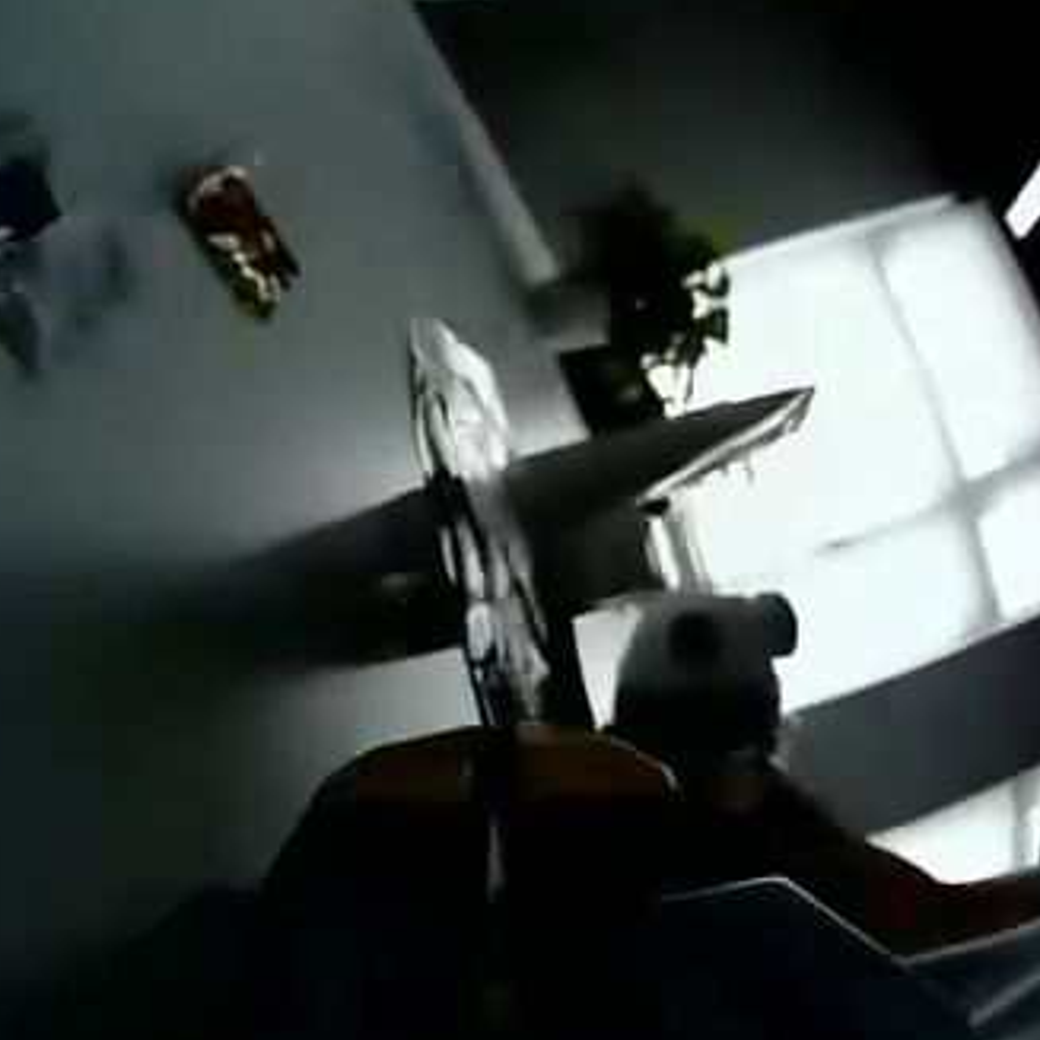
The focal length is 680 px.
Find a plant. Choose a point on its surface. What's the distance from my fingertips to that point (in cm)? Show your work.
Where the fingertips would meet: at (460, 699), depth: about 12.4 cm
Plant: at (656, 275), depth: about 106.6 cm
Ahead = object depth - fingertip depth = 106.6 - 12.4 = 94.2 cm
Right of the fingertips: about 30.5 cm
Down from the fingertips: about -32.2 cm
Total distance = sqrt(ahead^2 + right^2 + down^2) = sqrt(94.2^2 + 30.5^2 + (-32.2)^2) = 104.1 cm
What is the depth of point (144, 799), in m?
0.13
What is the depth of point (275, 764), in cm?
17.9
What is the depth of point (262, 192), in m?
0.29
